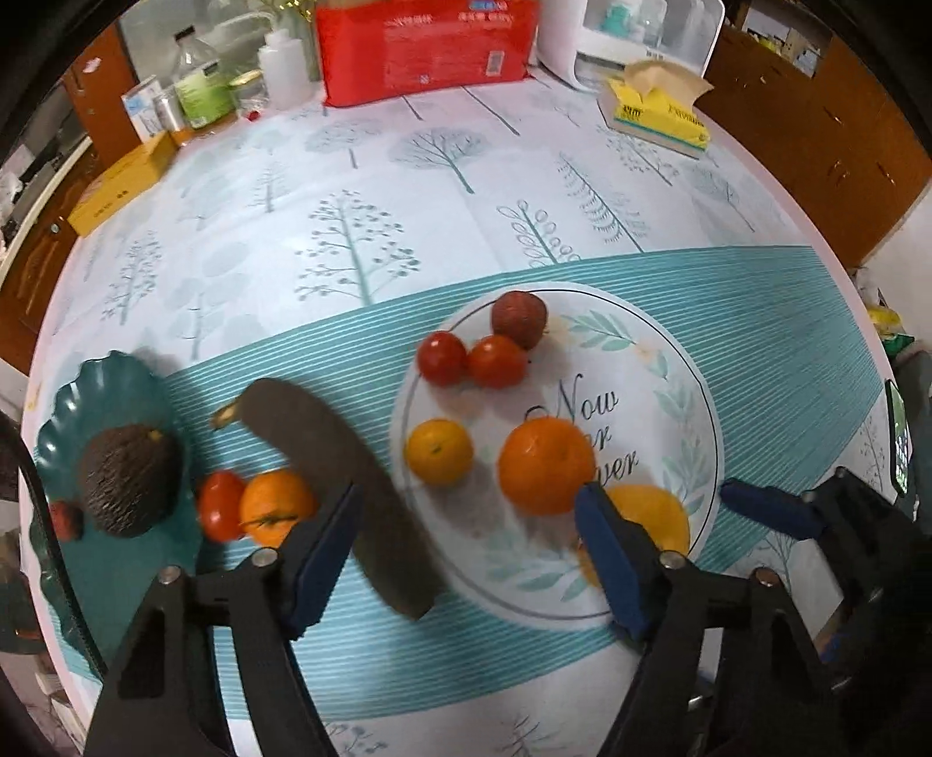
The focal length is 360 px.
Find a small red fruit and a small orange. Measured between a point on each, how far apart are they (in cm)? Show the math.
Small red fruit: pixel (441, 353), depth ≈ 17.3 cm
Small orange: pixel (276, 500), depth ≈ 13.2 cm
Gap across the image ≈ 9.4 cm
Depth gap = 17.3 − 13.2 = 4.1 cm
Straight-line distance = √(gap across the image² + depth gap²) = √(9.4² + 4.1²) = 10.3 cm
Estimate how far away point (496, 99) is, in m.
0.328
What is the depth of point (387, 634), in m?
0.144
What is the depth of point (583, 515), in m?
0.107
